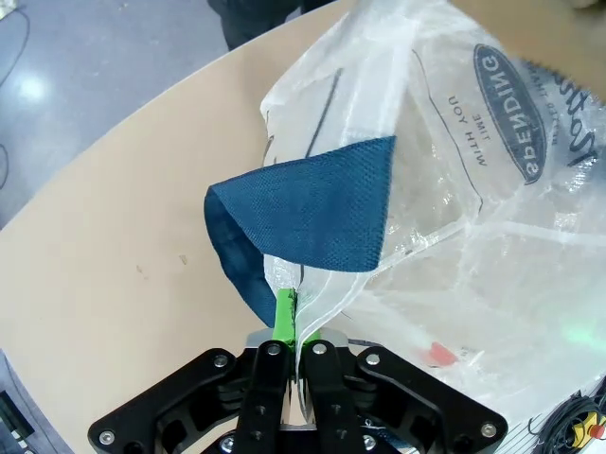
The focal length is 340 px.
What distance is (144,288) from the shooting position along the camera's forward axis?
15.32 inches

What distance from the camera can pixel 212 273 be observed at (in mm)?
393

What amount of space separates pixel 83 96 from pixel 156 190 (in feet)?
4.27

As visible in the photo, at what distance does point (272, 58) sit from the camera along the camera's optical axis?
388 millimetres

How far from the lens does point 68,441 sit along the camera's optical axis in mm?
387

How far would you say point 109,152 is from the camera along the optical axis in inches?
14.96

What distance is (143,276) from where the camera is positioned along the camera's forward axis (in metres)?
0.39

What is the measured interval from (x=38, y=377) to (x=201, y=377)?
509 millimetres

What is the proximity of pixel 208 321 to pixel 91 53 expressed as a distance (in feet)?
5.04

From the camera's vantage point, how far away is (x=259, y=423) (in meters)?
0.08

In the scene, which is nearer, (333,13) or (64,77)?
(333,13)

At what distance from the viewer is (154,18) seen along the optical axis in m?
1.26

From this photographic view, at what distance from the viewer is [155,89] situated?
1.27 meters

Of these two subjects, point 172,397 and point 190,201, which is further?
point 190,201

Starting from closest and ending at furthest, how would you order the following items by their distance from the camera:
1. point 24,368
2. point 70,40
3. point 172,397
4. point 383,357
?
point 172,397, point 383,357, point 24,368, point 70,40

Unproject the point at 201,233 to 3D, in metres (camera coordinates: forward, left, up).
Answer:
(0.391, 0.119, -0.002)

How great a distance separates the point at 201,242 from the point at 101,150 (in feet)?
0.59

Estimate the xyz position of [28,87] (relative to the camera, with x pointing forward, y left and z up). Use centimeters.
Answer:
(120.5, 136.7, 72.0)

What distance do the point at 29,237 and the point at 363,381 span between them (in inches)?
19.27

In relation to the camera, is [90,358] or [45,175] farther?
[45,175]

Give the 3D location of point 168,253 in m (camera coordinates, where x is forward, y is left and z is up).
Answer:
(0.390, 0.161, -0.027)

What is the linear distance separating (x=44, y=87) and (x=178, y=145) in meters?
1.50

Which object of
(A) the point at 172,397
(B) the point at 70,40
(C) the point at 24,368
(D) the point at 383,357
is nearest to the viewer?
(A) the point at 172,397
